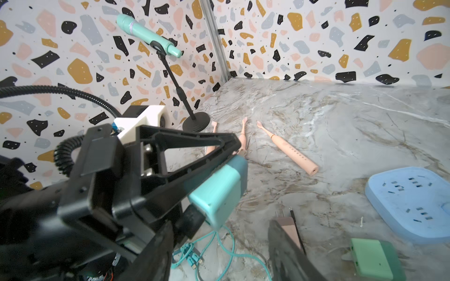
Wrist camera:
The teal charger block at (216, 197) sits 1.8 centimetres from the gripper's fingertips.
